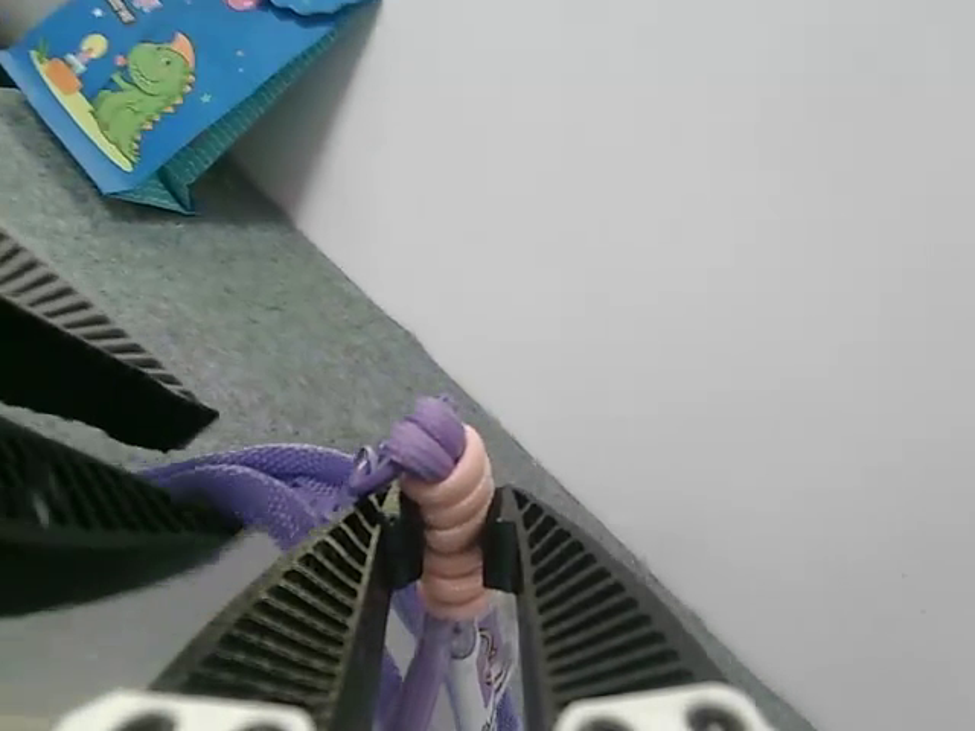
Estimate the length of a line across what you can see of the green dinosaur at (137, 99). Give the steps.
Real span ≈ 10.1 cm
Endpoints: (108, 138), (185, 37)
Apparent span = √((185 − 108)² + (138 − 37)²) = 127 px
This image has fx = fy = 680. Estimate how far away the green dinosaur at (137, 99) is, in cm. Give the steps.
Depth = focal length × real span / apparent span = 680 × 10.1 / 127 = 54.1 cm
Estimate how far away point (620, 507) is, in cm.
54.5
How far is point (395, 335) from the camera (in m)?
0.607
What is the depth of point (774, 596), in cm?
49.3
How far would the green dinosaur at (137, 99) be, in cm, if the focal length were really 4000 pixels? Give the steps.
Depth = focal length × real span / apparent span = 4000 × 10.1 / 127 = 318.1 cm
